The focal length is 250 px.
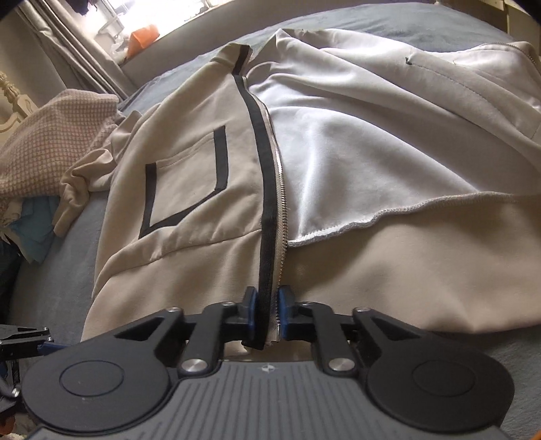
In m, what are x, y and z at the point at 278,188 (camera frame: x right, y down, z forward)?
(0.006, -0.035, 0.192)

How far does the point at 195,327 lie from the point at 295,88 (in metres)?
0.316

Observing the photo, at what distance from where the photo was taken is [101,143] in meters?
0.484

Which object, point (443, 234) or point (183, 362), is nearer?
point (183, 362)

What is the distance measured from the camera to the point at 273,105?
28.7 centimetres

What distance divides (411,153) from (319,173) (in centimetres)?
7.6

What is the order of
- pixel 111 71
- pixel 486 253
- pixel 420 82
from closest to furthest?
1. pixel 486 253
2. pixel 420 82
3. pixel 111 71

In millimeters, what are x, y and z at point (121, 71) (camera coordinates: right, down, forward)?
(-1015, -1103, 1236)

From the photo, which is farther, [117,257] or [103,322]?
[117,257]

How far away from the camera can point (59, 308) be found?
268mm

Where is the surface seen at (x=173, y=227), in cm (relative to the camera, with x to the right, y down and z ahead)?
(-8.5, -0.5, 21.2)

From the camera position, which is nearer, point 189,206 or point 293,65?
point 189,206

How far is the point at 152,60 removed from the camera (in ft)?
3.982

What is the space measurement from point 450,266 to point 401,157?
0.090 meters

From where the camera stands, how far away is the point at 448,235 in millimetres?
132

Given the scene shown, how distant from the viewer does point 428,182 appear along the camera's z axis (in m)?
0.150

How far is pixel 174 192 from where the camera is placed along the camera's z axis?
25.7 cm

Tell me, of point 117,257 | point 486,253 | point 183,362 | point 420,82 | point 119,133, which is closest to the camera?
point 183,362

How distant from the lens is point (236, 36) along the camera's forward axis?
1117mm

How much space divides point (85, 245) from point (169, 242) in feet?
0.732

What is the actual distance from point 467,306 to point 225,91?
0.379 metres

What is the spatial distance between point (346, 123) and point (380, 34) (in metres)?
0.338

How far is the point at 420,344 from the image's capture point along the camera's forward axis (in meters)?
0.064
